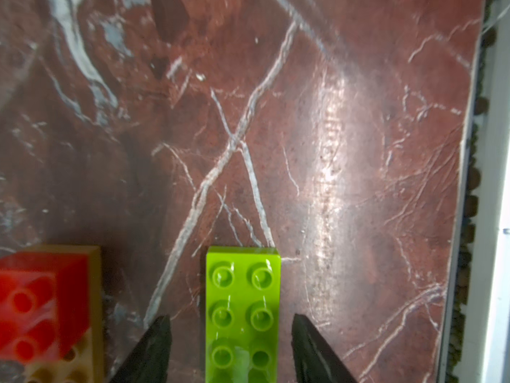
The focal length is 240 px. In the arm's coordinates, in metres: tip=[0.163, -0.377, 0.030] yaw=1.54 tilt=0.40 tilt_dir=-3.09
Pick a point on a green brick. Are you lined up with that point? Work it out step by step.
Green brick: at (242, 292)
Spot straight below the gripper: (230, 314)
Error right in the image ≈ 0.005 m
Error up in the image ≈ 0.009 m
Image right, in the arm's axes = (cos(yaw), sin(yaw)) = (cos(1.54), sin(1.54)) = (0.031, 1.000)
Image up, in the arm's axes = (-sin(yaw), cos(yaw)) = (-1.000, 0.031)
Move = error right × image right + error up × image up = 0.005 × (0.031, 1.000) + 0.009 × (-1.000, 0.031) = (-0.009, 0.005) m
New position = tip + move = (0.163, -0.377) + (-0.009, 0.005) = (0.154, -0.372) m
Distance to move = √((-0.009)² + 0.005²) = 0.010 m
Lined up (within 0.02 m)? 0.010 < 0.02, so yes
